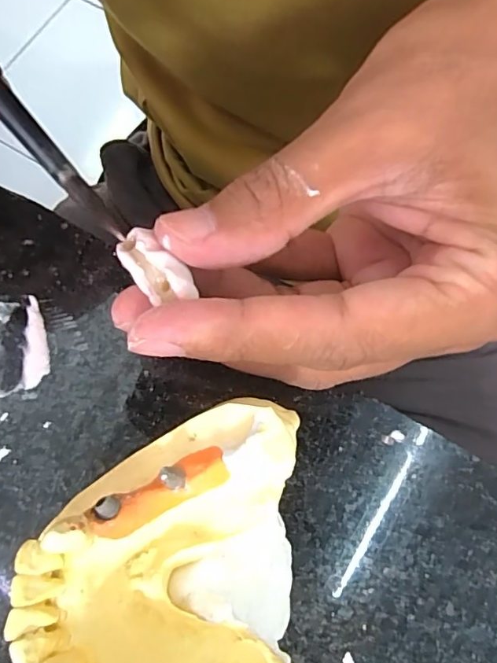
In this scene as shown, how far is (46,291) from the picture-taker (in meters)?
0.15

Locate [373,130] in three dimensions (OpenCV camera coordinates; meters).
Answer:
(0.028, -0.045, 0.114)

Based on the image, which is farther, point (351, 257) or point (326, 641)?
point (351, 257)

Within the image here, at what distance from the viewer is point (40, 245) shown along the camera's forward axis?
0.506 feet

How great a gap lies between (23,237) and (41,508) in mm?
80

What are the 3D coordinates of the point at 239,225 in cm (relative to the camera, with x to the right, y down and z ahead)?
(-0.2, -2.3, 11.3)

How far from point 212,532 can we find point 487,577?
0.237ft

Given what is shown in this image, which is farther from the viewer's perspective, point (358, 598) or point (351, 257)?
point (351, 257)

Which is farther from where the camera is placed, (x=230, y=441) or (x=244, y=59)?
(x=244, y=59)

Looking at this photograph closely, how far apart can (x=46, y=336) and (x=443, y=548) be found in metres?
0.12

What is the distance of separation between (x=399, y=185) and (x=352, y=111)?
20 millimetres

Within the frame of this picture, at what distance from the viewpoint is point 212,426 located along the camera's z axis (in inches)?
4.27

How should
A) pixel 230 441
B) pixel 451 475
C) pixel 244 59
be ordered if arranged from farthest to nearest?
1. pixel 244 59
2. pixel 451 475
3. pixel 230 441

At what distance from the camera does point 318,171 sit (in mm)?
115

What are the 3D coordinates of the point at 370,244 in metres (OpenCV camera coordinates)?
(0.037, -0.026, 0.151)

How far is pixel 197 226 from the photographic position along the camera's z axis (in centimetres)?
11.2

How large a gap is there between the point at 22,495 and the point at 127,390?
3.8 cm

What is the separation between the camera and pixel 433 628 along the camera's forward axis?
116mm

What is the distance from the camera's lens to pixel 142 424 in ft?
0.45

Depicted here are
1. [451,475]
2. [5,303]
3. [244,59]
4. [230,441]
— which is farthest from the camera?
[244,59]

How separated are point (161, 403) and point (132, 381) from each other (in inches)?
0.42

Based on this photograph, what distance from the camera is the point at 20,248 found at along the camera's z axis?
0.506ft

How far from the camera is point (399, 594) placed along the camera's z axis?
0.12m
